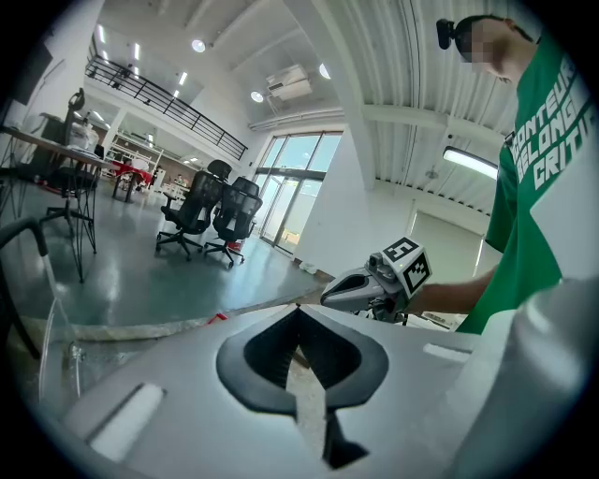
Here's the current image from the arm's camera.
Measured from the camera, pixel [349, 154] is 136 inches away.
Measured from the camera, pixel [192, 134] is 152 inches away.
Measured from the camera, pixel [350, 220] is 126 inches away.
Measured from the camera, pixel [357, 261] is 118 inches away.
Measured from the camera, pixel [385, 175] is 104 inches away.
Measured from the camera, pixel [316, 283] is 109 inches away.
